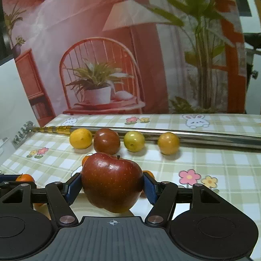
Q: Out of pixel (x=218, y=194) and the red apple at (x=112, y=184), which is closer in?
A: the red apple at (x=112, y=184)
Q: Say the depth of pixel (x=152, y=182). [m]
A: 0.109 m
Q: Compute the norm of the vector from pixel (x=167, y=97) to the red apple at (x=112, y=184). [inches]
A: 23.8 in
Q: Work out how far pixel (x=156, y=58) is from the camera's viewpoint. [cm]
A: 57.1 cm
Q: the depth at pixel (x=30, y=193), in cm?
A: 6.6 cm
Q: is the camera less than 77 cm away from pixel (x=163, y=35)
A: yes
